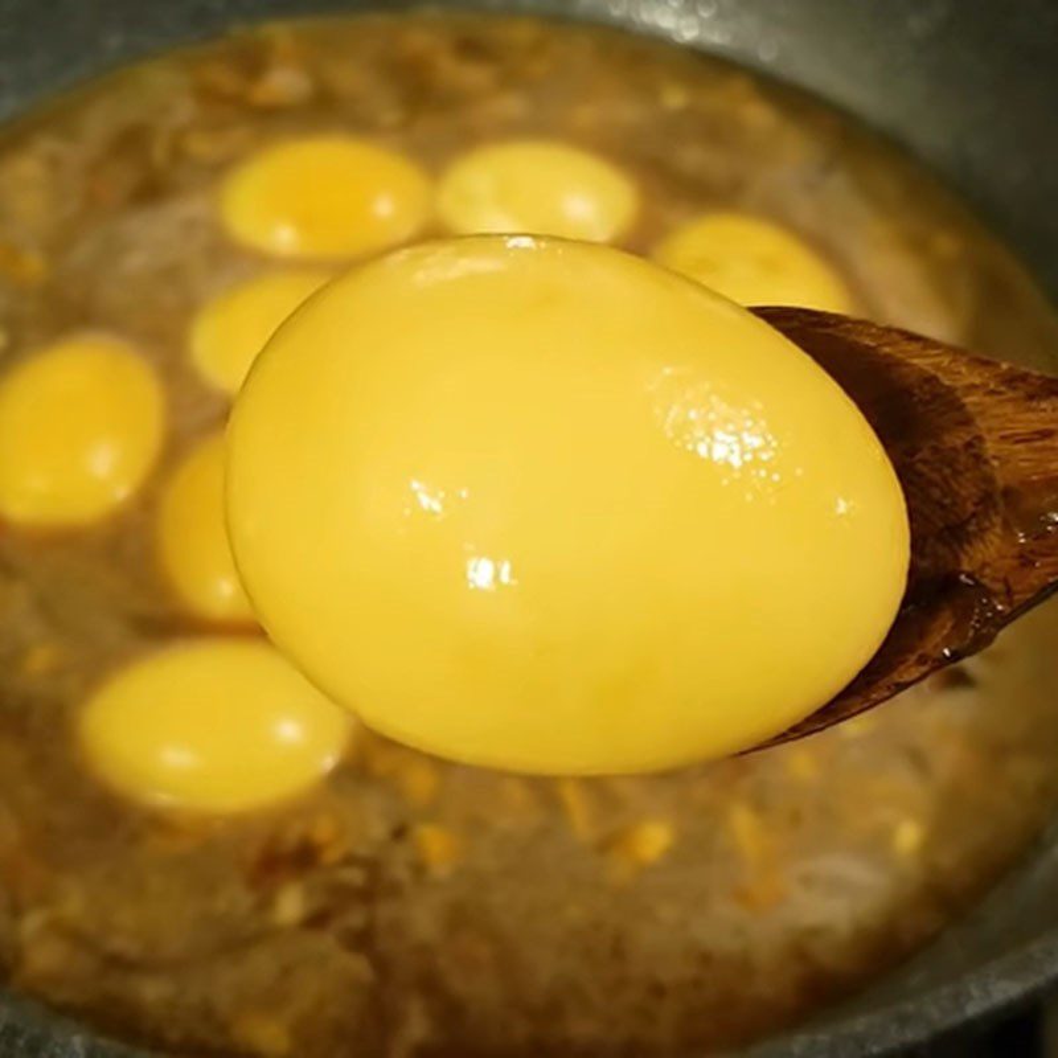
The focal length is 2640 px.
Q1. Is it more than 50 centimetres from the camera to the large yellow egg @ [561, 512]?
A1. No

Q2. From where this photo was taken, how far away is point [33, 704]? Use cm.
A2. Approximately 25.1 centimetres

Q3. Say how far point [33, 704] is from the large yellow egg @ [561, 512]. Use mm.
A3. Approximately 71 millimetres

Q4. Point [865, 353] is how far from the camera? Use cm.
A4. Approximately 23.5 centimetres

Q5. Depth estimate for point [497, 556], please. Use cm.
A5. Approximately 20.4 centimetres

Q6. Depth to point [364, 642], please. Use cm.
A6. Approximately 20.8 centimetres

